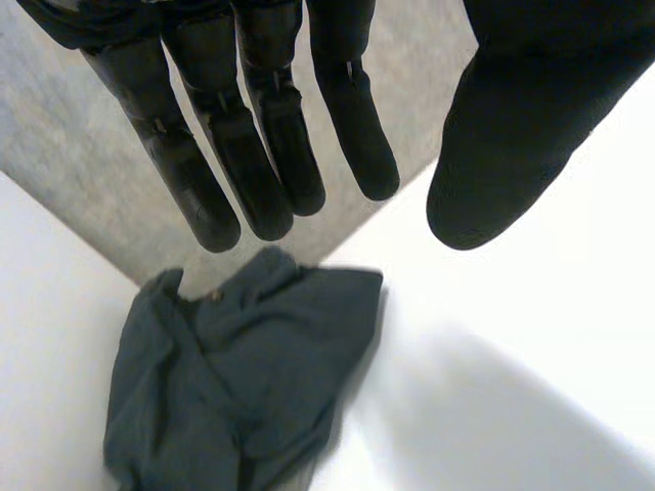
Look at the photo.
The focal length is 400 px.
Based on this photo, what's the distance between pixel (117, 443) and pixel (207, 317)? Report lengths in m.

Estimated: 0.140 m.

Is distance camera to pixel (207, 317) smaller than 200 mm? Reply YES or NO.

NO

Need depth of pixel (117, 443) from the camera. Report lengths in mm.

I'd say 273 mm.

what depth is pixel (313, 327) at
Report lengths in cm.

31.9 cm or so.

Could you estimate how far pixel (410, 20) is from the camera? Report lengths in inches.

I'd say 20.4 in.

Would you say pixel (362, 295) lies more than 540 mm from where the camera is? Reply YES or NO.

NO

